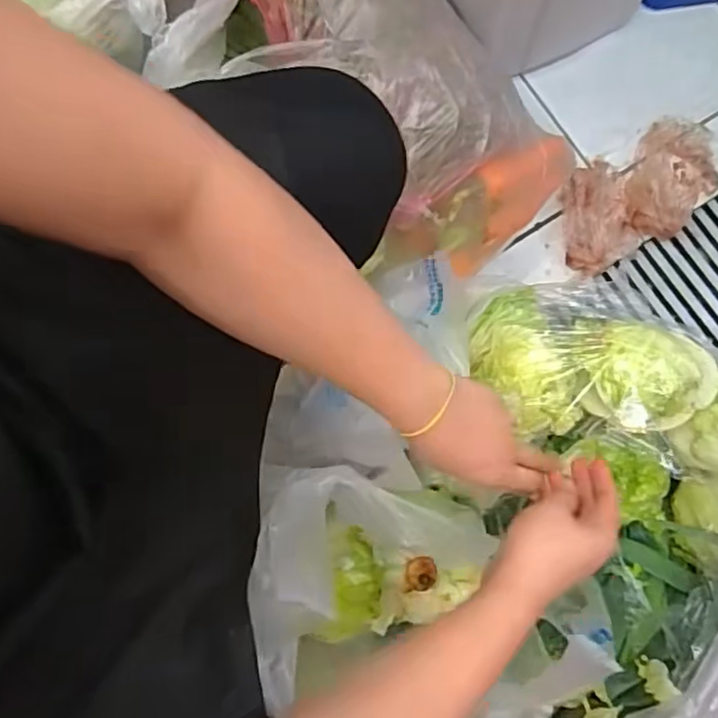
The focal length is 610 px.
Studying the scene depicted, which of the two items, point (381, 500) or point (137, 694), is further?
point (381, 500)

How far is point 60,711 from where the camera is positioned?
1.217 feet

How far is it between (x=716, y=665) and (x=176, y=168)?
0.544 m

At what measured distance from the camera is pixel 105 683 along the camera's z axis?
0.390 meters

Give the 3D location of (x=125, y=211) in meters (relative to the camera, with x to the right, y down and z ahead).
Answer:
(-0.105, -0.068, 0.288)

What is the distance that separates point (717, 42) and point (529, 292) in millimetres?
486

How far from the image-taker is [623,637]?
23.84 inches

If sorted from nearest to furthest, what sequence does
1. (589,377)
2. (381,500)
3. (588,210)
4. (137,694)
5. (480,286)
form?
(137,694), (381,500), (589,377), (480,286), (588,210)

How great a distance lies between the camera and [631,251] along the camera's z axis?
28.96 inches

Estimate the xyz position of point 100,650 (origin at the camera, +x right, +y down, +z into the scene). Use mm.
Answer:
(-151, 171, 396)

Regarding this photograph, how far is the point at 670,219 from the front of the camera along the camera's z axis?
71.7 centimetres

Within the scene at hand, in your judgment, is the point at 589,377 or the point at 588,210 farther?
the point at 588,210

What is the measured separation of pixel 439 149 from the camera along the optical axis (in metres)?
0.564

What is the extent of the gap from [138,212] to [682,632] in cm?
57.0

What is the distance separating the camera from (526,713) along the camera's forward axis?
60.4 cm

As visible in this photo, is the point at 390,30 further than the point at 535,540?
Yes

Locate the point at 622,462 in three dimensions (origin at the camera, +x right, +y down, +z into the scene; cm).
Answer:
(27.1, 10.5, 61.4)

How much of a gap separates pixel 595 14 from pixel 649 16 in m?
0.079

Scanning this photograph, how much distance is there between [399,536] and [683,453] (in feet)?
0.988

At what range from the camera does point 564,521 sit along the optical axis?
0.446 meters

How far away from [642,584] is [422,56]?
1.860ft

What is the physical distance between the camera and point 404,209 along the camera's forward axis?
0.577 meters

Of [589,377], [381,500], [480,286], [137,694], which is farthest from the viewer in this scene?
[480,286]
